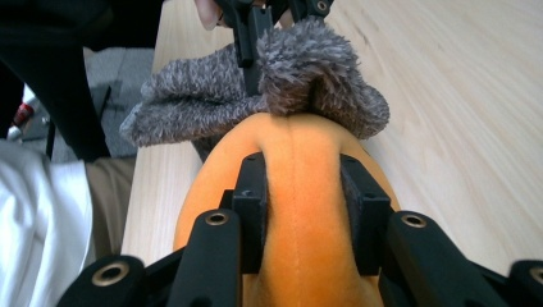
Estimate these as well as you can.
Tell me the distance from the viewpoint to the orange ball near <301, 250>.
approximately 7.3 cm
Quick one: depth of the grey sock near <307, 63>?
approximately 11.1 cm
Which sits closer to the camera, the spot at pixel <69, 238> or the spot at pixel <354, 173>, in this frame?
the spot at pixel <354, 173>
10 cm — is the spot at pixel <461, 35> closer than that to the camera? Reply YES or NO.
NO
If you stretched a string from the grey sock near <307, 63> straight to the spot at pixel <55, 114>, how long would it be?
approximately 47.5 cm
How far into the scene is the spot at pixel <470, 143>, counting from the camera?
approximately 24.1 cm
How far back from the spot at pixel <506, 82> is the spot at pixel <55, 114> along the optical axis?
approximately 14.1 cm
